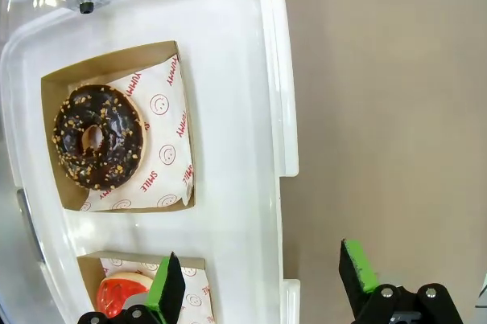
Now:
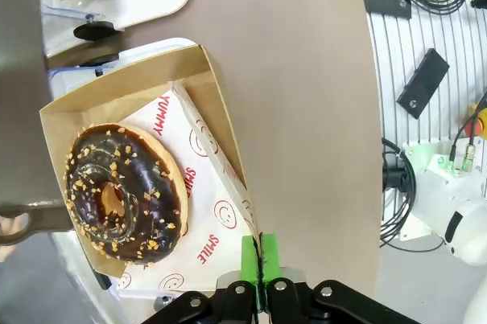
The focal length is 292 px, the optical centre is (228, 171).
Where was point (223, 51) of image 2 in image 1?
[352, 13]
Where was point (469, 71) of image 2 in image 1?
out of view
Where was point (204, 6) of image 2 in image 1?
out of view
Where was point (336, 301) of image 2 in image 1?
on the gripper
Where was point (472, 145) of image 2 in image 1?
out of view
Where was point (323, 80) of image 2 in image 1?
[468, 82]
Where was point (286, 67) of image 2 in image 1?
[431, 55]
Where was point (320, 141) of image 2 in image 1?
[459, 168]
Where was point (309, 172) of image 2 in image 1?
[441, 211]
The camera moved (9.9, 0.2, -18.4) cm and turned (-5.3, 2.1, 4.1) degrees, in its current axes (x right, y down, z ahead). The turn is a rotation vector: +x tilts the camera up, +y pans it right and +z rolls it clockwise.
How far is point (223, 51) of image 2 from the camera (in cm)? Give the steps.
Same point in image 1: (352, 13)
Lens distortion: too large to triangulate
Estimated depth: about 39.1 cm
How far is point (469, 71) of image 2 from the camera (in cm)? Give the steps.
Same point in image 1: out of view, so can't triangulate
Estimated depth: about 53.9 cm
